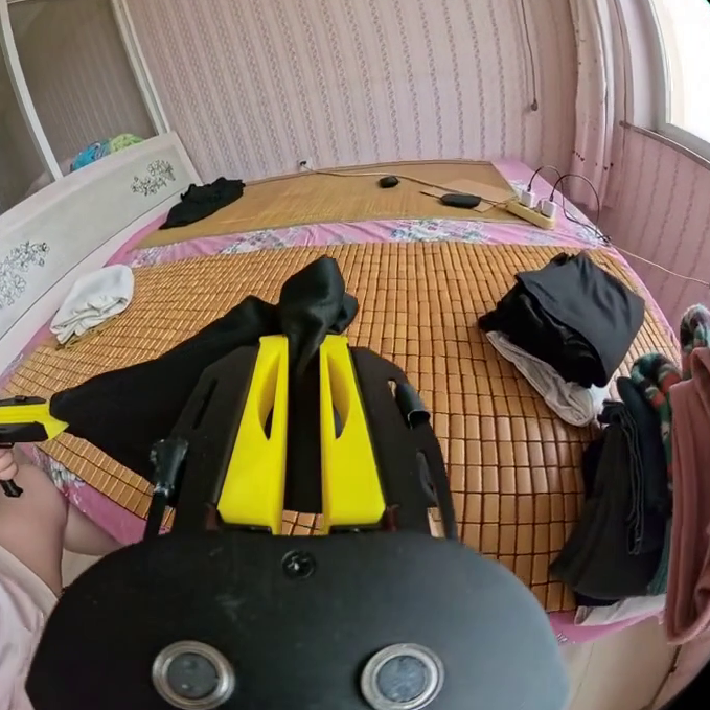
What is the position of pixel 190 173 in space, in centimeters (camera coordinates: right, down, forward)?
(-99.8, -115.2, 142.5)

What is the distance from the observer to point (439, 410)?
40.1 cm

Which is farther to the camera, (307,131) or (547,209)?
(307,131)

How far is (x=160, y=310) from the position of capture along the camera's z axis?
2.163 ft

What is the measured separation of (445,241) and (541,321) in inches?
16.48

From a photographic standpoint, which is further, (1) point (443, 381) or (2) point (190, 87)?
(2) point (190, 87)

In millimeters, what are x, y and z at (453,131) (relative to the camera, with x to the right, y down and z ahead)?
(558, -1118, 1211)

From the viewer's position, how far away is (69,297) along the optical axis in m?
0.629

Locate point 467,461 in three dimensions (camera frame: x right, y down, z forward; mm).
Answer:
(144, 133, 347)

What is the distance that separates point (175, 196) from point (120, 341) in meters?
1.263

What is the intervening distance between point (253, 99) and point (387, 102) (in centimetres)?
73.0

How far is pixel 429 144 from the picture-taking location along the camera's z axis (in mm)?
1287

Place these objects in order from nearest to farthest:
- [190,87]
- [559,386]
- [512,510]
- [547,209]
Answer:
[512,510], [559,386], [547,209], [190,87]

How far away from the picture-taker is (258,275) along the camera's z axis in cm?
70.8

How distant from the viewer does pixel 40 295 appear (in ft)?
2.280

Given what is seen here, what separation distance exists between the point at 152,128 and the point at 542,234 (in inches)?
83.81

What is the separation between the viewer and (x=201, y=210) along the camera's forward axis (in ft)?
3.903

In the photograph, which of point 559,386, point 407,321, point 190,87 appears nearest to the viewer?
point 559,386

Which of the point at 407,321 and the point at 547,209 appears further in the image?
the point at 547,209

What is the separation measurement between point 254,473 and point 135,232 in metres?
1.645

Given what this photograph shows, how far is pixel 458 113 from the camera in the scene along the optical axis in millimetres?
1135

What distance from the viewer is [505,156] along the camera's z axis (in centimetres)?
125.3

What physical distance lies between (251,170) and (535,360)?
1784 millimetres
